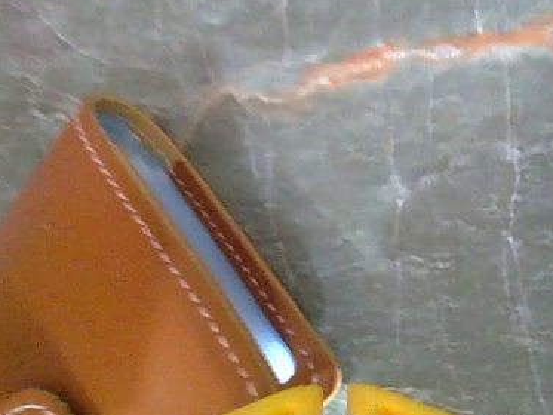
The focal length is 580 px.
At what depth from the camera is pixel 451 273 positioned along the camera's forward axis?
0.333 ft

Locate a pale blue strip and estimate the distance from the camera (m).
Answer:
[218, 252], 0.109 m

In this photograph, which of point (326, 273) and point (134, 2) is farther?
point (134, 2)

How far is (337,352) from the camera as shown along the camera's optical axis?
11.3 cm

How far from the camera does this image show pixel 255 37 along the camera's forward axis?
0.393 ft

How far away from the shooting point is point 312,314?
11.5 cm

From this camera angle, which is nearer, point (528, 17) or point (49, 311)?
point (528, 17)

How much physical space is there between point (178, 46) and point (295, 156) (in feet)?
0.12

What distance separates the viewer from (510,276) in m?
0.10

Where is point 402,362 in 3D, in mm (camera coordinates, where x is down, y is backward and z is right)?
(29, -106, 23)

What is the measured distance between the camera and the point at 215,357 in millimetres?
98

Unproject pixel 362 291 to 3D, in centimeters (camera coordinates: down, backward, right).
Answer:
(1.6, -11.0, 1.6)

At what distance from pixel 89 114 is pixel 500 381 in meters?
0.09

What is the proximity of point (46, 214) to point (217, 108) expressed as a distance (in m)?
0.04

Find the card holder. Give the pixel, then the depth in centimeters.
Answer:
[63,334], 11.6 centimeters

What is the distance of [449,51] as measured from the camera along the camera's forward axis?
0.330 ft

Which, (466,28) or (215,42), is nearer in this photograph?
(466,28)

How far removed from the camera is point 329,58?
0.368 ft

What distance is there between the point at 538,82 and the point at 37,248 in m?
0.10
